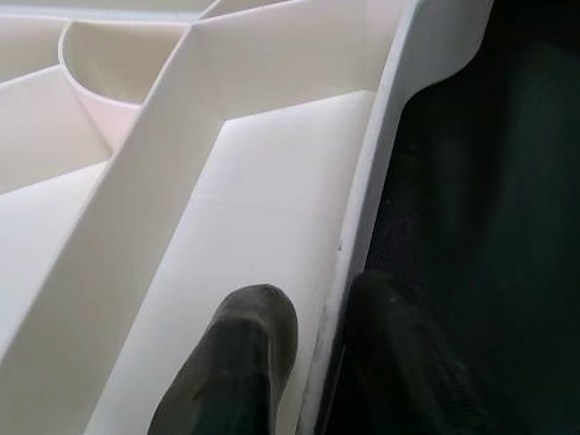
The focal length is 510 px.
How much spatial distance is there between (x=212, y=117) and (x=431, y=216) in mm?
87

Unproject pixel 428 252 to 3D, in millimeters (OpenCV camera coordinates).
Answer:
(37, 9, 137)

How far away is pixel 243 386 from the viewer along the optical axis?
0.063m

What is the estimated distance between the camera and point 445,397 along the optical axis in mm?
61

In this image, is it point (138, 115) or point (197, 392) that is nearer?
point (197, 392)

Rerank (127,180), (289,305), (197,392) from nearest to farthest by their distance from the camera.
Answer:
1. (197,392)
2. (289,305)
3. (127,180)

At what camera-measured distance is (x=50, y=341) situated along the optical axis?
113 millimetres

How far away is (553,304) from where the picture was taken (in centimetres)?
12.3

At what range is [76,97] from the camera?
0.167m

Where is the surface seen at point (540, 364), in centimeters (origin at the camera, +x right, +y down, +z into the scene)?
(5.6, 3.3, 11.4)

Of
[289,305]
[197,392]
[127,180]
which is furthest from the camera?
[127,180]

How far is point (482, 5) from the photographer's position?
0.155 m

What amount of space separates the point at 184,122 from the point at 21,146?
6.4cm

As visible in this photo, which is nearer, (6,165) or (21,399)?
(21,399)

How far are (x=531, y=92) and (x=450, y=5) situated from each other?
0.042 metres

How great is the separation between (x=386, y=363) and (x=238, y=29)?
0.127 metres

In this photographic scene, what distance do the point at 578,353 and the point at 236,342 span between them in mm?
85

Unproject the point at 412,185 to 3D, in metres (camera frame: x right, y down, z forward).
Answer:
(0.036, -0.009, 0.150)

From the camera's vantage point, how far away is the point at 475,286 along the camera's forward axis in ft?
0.423

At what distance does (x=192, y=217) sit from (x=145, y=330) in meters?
0.042

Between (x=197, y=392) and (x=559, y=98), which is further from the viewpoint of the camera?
(x=559, y=98)

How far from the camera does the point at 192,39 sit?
16.3cm

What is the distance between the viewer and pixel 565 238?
0.134 metres
